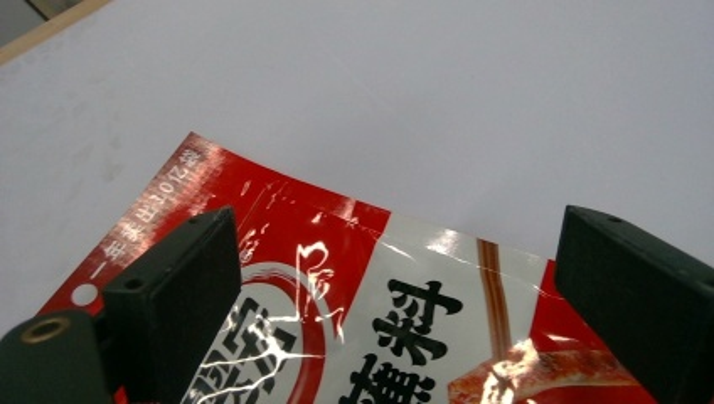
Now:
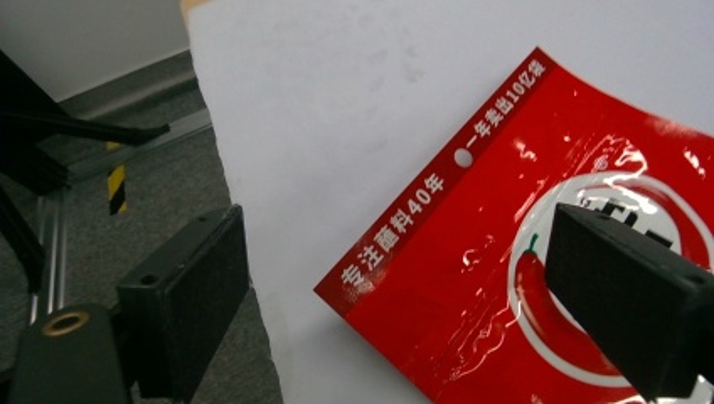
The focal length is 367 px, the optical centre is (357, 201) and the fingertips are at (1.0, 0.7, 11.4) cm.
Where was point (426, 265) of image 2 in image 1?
out of view
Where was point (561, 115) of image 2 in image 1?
[216, 205]
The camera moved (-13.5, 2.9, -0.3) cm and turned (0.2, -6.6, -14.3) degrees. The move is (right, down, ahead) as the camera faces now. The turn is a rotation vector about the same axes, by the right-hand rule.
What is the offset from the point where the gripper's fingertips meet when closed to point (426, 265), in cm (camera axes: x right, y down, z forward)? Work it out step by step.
Match in image 1: out of view, so can't triangulate
Estimated depth ≈ 13.7 cm
Right of the camera = (x - centre x) * depth / focal length = (426 - 357) * 13.7 / 367 = 2.6 cm
Down from the camera = (y - centre y) * depth / focal length = (265 - 201) * 13.7 / 367 = 2.4 cm
Offset = (right, down, depth) - fingertips = (2.6, 2.4, 13.7) - (1.0, 0.7, 11.4) = (1.6, 1.7, 2.3) cm
If I closed now, would that point be between the fingertips? no
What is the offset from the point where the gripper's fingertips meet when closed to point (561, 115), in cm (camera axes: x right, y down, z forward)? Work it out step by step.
Match in image 1: (216, 205)
Lens distortion: small
With the camera's turn undone = (216, 205) rotated by (-0.2, 6.6, 14.3) degrees = (265, 178)
Disparity in x = 265 - 561 = -296 px
Pixels from centre = 265 - 357 = -92 px
Depth = (focal length * move right - pixels from centre * move ahead) / disparity = (367 * (-13.5) - (-92) * (-0.3)) / (-296) = (-4954.5 - 27.6) / (-296) = -4982.1 / (-296) = 16.8 cm
Right of the camera = (x - centre x) * depth / focal length = (561 - 357) * 16.8 / 367 = 9.3 cm
Down from the camera = (y - centre y) * depth / focal length = (115 - 201) * 16.8 / 367 = -3.9 cm
Offset = (right, down, depth) - fingertips = (9.3, -3.9, 16.8) - (1.0, 0.7, 11.4) = (8.3, -4.6, 5.4) cm
If I closed now, would that point be between the fingertips? no
